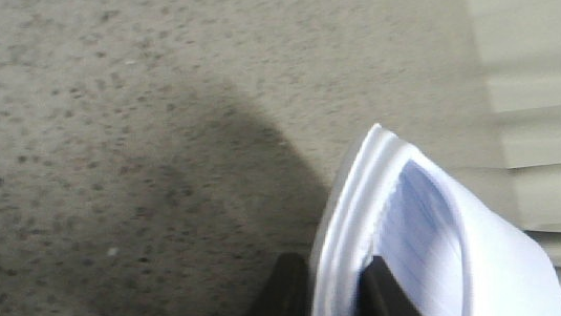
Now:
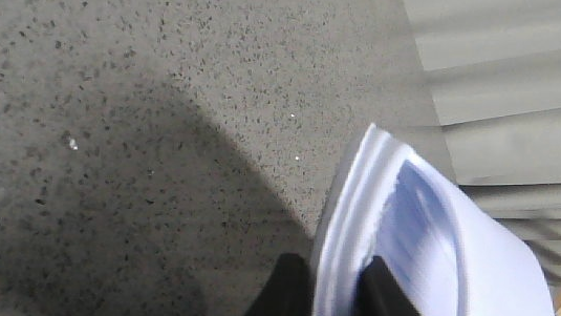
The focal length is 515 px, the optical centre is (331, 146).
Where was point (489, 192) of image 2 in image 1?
[556, 239]
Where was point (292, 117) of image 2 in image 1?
hidden
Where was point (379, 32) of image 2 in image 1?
[454, 75]
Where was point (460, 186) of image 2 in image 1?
[525, 230]
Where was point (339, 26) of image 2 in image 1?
[418, 71]
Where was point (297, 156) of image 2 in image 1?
hidden
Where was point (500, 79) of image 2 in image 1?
out of view
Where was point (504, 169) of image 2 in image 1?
out of view
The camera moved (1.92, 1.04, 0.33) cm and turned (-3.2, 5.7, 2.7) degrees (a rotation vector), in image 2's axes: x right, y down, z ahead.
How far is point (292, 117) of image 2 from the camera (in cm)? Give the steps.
Match in image 1: hidden, so can't triangulate
Depth by eye ≈ 33.0 cm
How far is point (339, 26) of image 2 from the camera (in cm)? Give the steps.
Match in image 1: (418, 71)
Lens distortion: small
Without the rotation = (418, 71) rotated by (3.2, -5.7, -2.7) degrees = (362, 40)
Parallax in x = 362 − 339 = 23 px
Pixels from centre = 362 − 331 = 31 px
Depth = (focal length × move right − pixels from centre × move ahead) ÷ parallax = (515 × 1.92 − 31 × 0.33) ÷ 23 = (988.8 − 10.23) ÷ 23 = 978.57 ÷ 23 = 42.5 cm
